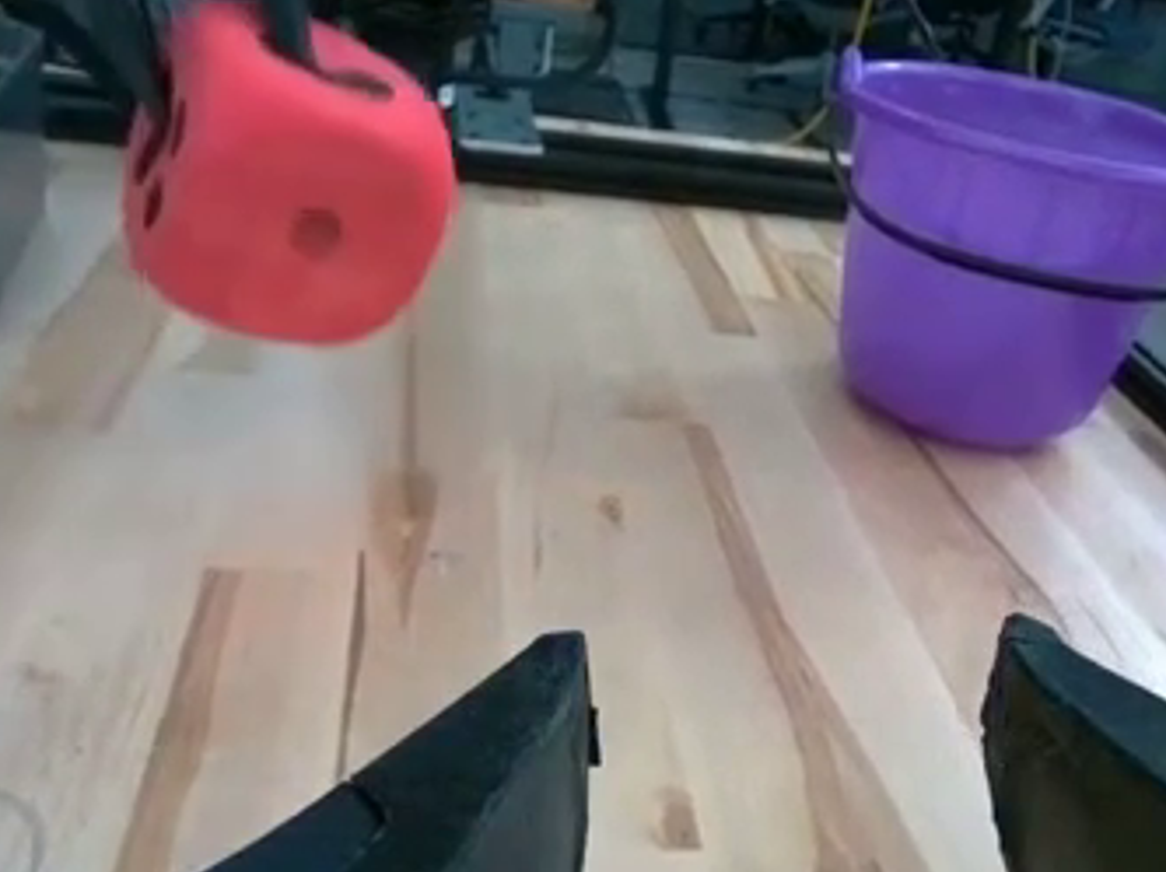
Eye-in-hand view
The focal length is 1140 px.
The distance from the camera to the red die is 33 centimetres.
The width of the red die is 10 centimetres.
